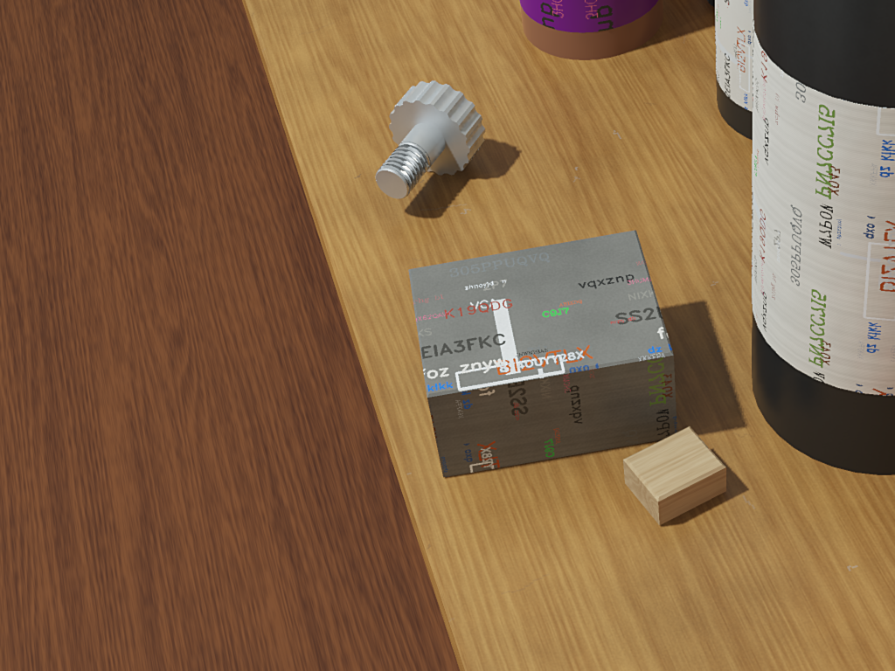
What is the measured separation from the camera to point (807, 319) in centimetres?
52.4

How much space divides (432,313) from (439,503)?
0.217 ft

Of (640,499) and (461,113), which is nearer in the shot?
(640,499)

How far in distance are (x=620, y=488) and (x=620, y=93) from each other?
8.69 inches

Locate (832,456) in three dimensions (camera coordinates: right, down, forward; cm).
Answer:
(13.0, 4.1, 56.1)

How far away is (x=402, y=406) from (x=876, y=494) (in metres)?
0.171

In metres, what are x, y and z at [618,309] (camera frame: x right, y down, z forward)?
(0.058, -0.009, 0.569)

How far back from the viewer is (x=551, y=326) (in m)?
0.568

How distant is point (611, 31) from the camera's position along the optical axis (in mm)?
732

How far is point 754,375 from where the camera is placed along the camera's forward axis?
1.913ft

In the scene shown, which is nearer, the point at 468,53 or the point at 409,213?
the point at 409,213

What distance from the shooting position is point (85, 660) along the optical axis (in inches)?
60.81

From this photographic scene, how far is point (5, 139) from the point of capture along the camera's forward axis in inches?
84.03

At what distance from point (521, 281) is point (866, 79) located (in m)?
0.170

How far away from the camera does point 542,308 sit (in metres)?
0.574

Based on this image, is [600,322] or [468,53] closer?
[600,322]

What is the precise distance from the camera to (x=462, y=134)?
675 mm
